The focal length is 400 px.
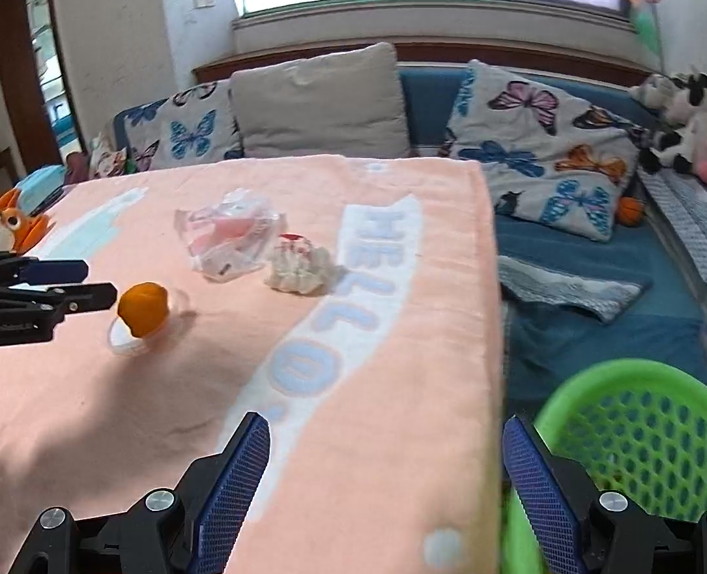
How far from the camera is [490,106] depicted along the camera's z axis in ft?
3.431

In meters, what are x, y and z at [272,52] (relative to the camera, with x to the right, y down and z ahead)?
(-0.380, -1.059, 1.569)

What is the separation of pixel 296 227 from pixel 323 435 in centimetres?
27.4

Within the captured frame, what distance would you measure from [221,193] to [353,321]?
14.28 inches

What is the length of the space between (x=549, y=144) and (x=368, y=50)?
0.615 meters

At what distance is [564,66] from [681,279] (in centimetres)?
94.5

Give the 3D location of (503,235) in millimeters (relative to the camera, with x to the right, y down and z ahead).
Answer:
(375, -134, 961)

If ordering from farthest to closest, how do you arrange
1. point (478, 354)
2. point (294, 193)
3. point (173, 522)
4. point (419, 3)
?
point (419, 3)
point (294, 193)
point (478, 354)
point (173, 522)

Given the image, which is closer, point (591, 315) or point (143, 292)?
point (143, 292)

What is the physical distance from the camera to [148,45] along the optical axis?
1422 millimetres

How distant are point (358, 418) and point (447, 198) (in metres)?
0.320

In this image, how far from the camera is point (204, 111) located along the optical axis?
4.317 feet

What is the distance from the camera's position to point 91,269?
0.466 metres

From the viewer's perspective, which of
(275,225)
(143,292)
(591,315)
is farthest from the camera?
(591,315)

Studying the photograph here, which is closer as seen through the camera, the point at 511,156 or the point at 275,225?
the point at 275,225

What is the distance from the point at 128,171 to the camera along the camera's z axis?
1.543 meters

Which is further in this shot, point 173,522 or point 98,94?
point 98,94

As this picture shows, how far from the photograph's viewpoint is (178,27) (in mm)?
1431

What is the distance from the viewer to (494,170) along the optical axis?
1061 millimetres

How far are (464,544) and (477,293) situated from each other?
0.214m

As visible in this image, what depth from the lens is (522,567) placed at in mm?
134

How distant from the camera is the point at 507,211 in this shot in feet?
3.360

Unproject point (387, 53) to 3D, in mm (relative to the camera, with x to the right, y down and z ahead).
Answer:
(90, -725, 1089)
